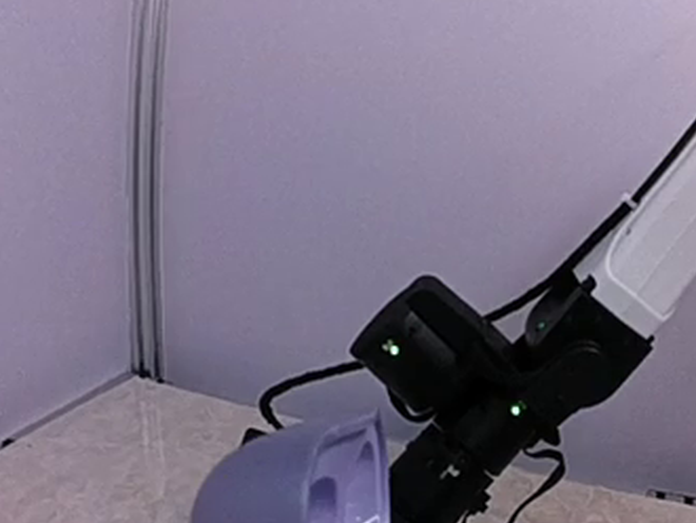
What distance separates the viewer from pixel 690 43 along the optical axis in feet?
2.068

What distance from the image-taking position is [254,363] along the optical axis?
0.901m

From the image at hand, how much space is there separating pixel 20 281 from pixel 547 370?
576 millimetres

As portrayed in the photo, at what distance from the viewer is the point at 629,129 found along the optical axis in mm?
671

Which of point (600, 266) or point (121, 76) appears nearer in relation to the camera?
point (600, 266)

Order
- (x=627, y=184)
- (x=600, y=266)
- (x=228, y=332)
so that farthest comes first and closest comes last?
(x=228, y=332), (x=627, y=184), (x=600, y=266)

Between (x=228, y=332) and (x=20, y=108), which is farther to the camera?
(x=228, y=332)

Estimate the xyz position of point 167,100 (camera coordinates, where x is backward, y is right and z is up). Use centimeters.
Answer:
(-88.4, -22.1, 19.8)

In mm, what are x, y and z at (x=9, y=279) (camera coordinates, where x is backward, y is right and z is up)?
(-738, -359, -10)

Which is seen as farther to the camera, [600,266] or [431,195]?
[431,195]

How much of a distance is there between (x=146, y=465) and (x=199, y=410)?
0.428ft

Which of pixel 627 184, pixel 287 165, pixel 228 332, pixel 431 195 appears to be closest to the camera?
pixel 627 184

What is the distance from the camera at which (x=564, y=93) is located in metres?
0.691

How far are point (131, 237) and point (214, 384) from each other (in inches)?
8.40

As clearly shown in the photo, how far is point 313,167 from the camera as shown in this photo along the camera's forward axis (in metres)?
0.817

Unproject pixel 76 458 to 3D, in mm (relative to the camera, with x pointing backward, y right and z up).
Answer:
(-680, -269, -183)

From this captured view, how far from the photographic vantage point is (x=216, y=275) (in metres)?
0.899

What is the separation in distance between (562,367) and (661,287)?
0.076m

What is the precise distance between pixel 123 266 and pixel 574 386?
0.641m

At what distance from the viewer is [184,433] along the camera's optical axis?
750mm

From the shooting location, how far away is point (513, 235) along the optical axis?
0.738 meters

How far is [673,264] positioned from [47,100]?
647mm

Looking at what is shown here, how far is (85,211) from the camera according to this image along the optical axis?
83.5 centimetres
